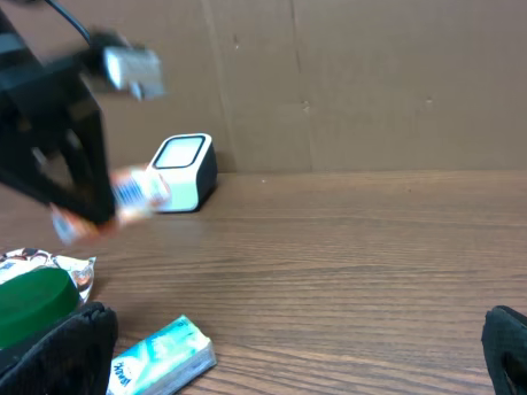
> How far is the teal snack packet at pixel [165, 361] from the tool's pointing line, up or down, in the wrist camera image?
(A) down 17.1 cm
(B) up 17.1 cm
(A) down 17.1 cm
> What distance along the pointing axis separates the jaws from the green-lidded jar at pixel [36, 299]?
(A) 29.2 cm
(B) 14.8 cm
(B) 14.8 cm
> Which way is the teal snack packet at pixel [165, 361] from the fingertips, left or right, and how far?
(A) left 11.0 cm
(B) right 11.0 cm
(A) left 11.0 cm
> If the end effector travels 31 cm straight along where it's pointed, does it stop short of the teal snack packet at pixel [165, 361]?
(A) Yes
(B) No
(B) No
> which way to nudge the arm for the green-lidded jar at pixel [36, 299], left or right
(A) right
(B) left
(B) left
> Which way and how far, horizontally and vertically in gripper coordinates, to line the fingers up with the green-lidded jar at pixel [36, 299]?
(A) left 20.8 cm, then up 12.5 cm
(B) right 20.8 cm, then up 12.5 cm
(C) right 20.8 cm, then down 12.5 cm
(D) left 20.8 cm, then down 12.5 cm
(D) left 20.8 cm, then down 12.5 cm
